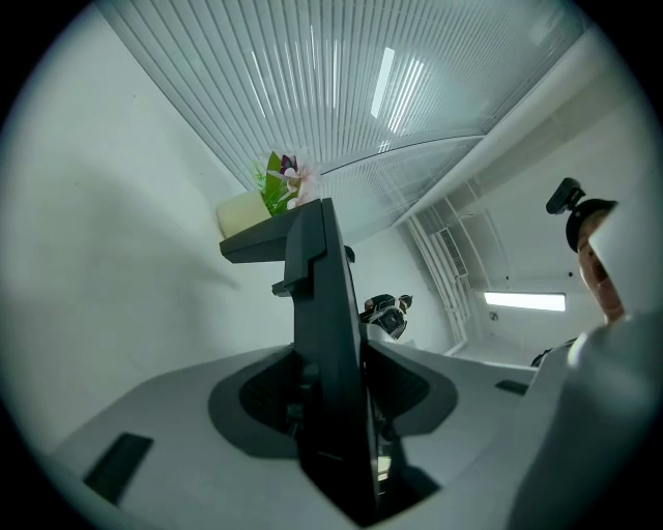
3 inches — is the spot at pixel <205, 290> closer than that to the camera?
No
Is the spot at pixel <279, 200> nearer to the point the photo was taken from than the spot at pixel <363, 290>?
Yes
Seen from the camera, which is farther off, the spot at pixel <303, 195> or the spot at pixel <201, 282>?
The spot at pixel <303, 195>
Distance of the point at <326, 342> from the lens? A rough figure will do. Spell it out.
Three inches
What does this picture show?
It is a fisheye view of a black device standing on a pale table, with flowers on top of it and a person wearing a dark cap at the right.
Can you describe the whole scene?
A large black device stands on a pale table in a white-walled room, with a pot of pink flowers and green leaves on top of it. Ridged, see-through panelling stretches across the upper part of the view, and a bright strip light is on at the right. A person in a dark cap with a black device on it is partly visible at the right edge.
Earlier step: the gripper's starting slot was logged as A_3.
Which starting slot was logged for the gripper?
A_3
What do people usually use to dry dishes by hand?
A dish towel
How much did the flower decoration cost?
The photo doesn't show what it cost, so I can't tell.
